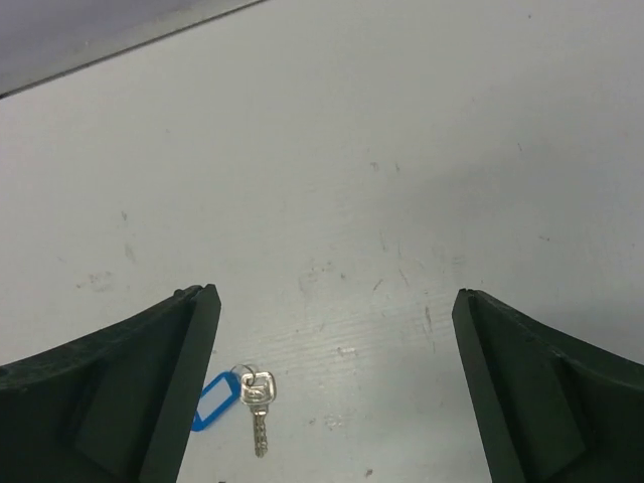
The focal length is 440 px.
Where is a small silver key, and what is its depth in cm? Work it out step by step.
Location: (257, 382)
Opposite edges: (258, 372), (258, 457)
Span in the image = 457 − 372 = 85 px
Real span ≈ 5.4 cm
Distance from the camera = focal length × real span ÷ span in the image = 440 × 5.4 ÷ 85 = 28.0 cm
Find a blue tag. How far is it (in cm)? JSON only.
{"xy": [220, 392], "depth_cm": 30.0}
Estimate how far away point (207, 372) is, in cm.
30.8
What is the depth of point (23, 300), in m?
0.37
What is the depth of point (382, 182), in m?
0.30
